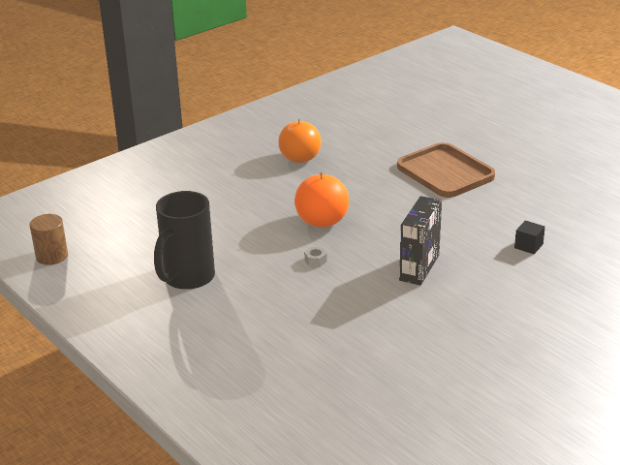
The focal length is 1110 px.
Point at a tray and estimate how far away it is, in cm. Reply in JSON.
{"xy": [446, 170], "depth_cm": 163.7}
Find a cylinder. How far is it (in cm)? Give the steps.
Pixel: (48, 239)
Opposite edges: (44, 214), (52, 264)
Size in the image = √((52 − 44)² + (264 − 214)²) = 51 px
Real size ≈ 6.6 cm
Depth = focal length × real size / size in the image = 1110 × 6.6 / 51 = 143.6 cm
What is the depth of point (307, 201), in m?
1.48
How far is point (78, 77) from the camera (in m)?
3.39
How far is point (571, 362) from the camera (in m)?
1.27
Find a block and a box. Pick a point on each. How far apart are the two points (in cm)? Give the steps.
Block: pixel (529, 236), depth ≈ 144.3 cm
Box: pixel (419, 240), depth ≈ 136.2 cm
Offset across the image ≈ 15.1 cm
Depth offset = 144.3 − 136.2 = 8.1 cm
Straight-line distance = √(offset across the image² + depth offset²) = √(15.1² + 8.1²) = 17.1 cm
